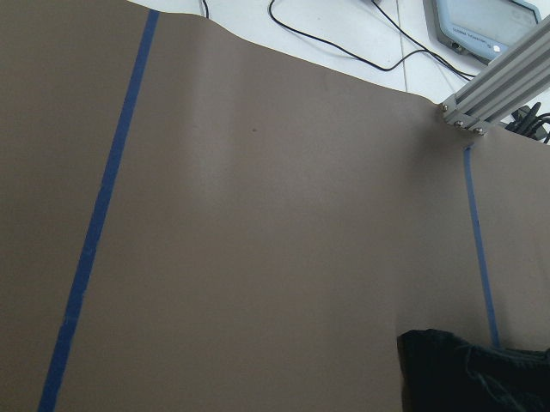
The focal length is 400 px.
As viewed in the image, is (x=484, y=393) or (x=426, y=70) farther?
(x=426, y=70)

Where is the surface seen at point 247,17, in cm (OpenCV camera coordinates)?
(-4.2, -29.5, 61.7)

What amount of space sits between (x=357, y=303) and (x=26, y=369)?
0.265 m

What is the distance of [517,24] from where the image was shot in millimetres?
857

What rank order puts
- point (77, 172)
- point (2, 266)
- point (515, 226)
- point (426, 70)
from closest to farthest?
point (2, 266)
point (77, 172)
point (515, 226)
point (426, 70)

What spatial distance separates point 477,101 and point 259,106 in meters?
0.264

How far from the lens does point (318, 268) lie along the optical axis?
372 mm

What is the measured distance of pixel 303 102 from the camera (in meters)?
0.445

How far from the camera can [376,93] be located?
494 millimetres

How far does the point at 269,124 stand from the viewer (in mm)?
416

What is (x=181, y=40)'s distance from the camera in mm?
416

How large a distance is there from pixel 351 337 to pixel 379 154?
209 mm

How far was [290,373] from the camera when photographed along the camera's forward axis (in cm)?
32.5

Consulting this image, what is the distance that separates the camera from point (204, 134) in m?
0.384

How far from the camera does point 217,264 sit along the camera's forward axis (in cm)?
33.9

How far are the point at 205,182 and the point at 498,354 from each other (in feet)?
1.011

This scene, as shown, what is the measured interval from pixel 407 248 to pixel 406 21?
54.1 centimetres

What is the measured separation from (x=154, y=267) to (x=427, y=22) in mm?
737

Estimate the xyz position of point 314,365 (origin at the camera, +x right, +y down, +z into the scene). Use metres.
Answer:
(0.032, 0.131, 0.334)

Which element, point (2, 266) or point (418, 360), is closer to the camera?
point (2, 266)

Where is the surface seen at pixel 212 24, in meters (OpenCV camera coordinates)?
(-0.069, -0.202, 0.438)

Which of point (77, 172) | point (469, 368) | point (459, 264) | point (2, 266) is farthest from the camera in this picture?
point (459, 264)
